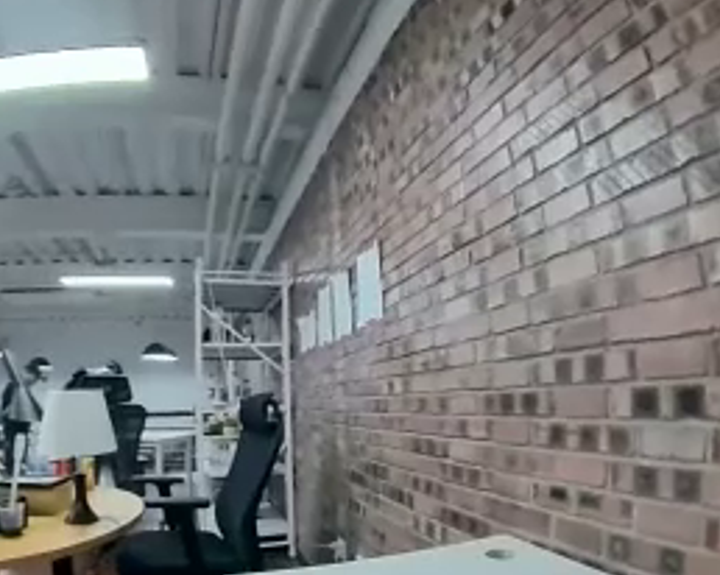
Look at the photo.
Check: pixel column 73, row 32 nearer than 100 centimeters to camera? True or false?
False.
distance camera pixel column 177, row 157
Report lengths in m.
I'd say 3.196 meters.
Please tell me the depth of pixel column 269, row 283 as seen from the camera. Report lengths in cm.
Pixel column 269, row 283 sits about 287.9 centimeters away.
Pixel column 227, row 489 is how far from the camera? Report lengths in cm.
Roughly 167.3 centimeters.
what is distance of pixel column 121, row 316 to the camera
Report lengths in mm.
I'd estimate 3818 millimeters.
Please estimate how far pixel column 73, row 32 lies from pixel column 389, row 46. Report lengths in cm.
They're about 163.2 centimeters apart.
